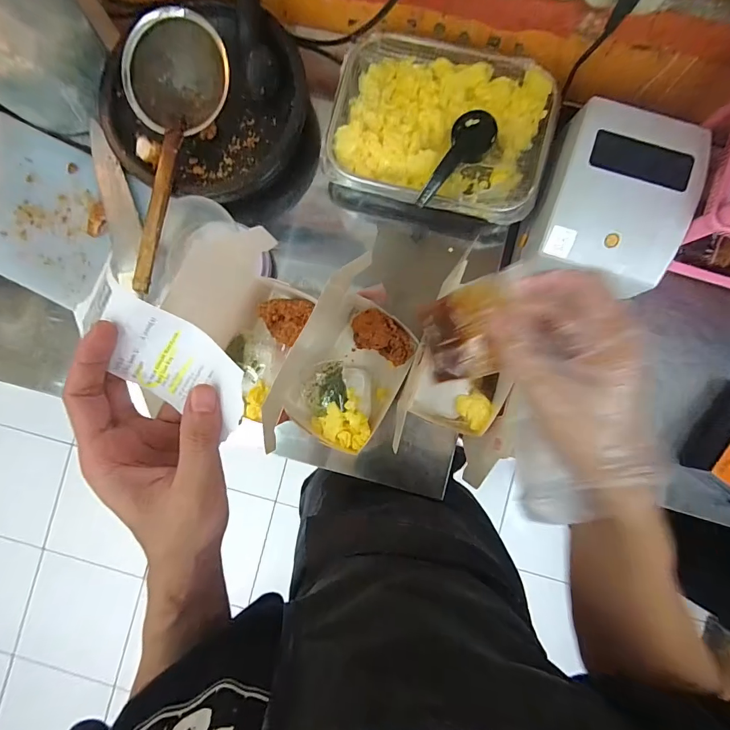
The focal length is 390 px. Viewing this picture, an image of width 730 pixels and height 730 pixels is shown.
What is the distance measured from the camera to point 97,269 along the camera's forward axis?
61.1 centimetres

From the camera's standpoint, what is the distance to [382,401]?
0.583 meters

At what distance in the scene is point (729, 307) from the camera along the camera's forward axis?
0.634 meters

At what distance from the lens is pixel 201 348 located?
231mm

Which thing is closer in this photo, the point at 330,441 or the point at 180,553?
the point at 180,553

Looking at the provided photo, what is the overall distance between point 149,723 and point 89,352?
20.2 cm

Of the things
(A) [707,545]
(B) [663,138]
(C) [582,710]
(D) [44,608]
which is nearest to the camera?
(C) [582,710]

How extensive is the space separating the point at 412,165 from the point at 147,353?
0.441 m

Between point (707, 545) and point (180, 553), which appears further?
point (707, 545)

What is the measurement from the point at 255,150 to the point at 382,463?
0.502 m

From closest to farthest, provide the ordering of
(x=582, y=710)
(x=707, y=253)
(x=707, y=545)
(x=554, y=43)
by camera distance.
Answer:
1. (x=582, y=710)
2. (x=554, y=43)
3. (x=707, y=253)
4. (x=707, y=545)

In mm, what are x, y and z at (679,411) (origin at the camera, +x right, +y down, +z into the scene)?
(536, 79, 666)

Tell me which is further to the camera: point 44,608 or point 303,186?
point 44,608

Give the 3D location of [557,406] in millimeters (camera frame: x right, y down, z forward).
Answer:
(118, 25, 239)

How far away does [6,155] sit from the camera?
611 mm

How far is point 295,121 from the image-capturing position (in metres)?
0.555

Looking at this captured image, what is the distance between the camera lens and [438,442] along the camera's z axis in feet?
1.902

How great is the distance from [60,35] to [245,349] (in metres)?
0.463

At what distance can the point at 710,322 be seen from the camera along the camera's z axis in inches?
25.22

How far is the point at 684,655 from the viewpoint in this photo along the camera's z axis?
0.884 feet

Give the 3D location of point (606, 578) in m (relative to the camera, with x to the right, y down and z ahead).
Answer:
(0.175, 0.155, 0.283)

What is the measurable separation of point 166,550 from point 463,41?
73.1 centimetres

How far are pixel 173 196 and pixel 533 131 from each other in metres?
0.507
